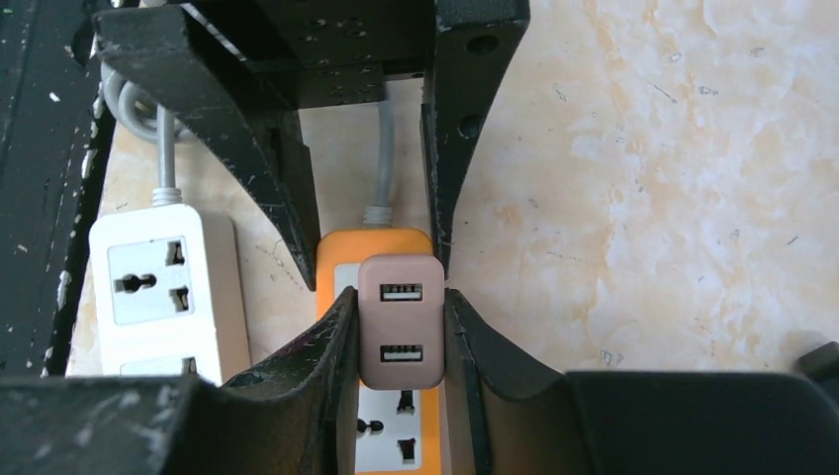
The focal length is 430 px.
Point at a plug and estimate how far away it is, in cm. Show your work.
Location: (400, 277)
Endpoints: (401, 254), (401, 389)
Size in pixels = 389 - 254 = 135 px
Actual size ≈ 3.9 cm
Depth = focal length · actual size / size in pixels = 430 · 3.9 / 135 = 12.4 cm
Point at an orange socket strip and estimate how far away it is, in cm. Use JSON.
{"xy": [347, 246], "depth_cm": 17.2}
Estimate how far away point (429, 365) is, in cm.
12.5
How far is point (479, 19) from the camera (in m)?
0.09
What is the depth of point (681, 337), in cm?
21.6
